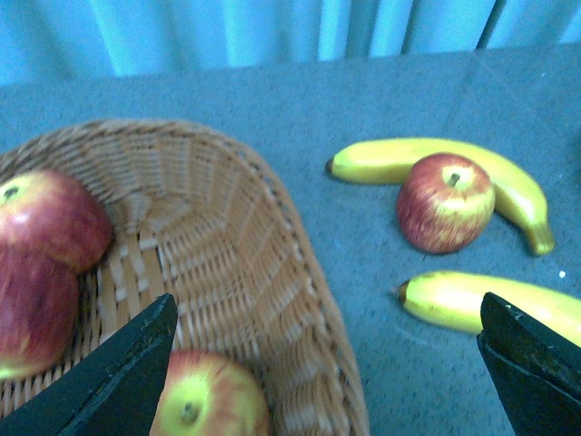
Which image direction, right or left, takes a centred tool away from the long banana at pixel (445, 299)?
left
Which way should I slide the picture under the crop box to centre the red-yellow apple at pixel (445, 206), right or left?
left
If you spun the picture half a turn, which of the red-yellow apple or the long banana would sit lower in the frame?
the red-yellow apple
